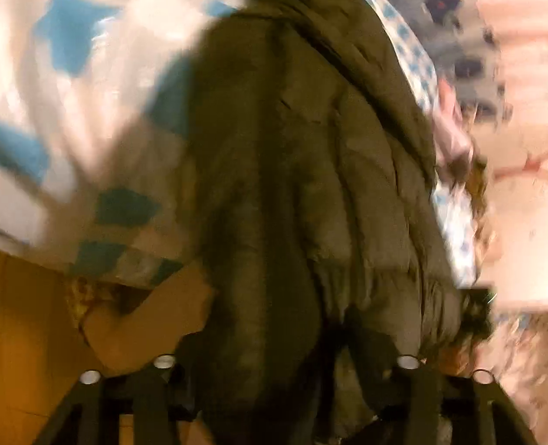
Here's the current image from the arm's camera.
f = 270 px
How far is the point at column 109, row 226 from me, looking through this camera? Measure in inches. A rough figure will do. Roughly 7 in from the viewpoint.
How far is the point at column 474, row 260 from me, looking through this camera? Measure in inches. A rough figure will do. Roughly 43 in from the viewpoint.
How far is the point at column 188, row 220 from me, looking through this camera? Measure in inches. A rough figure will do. Roughly 9 in from the viewpoint.
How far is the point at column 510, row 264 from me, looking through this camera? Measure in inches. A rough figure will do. Roughly 50 in from the viewpoint.
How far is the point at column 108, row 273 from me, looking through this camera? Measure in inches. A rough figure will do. Roughly 9 in from the viewpoint.
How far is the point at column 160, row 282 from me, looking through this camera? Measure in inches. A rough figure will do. Roughly 12 in from the viewpoint.
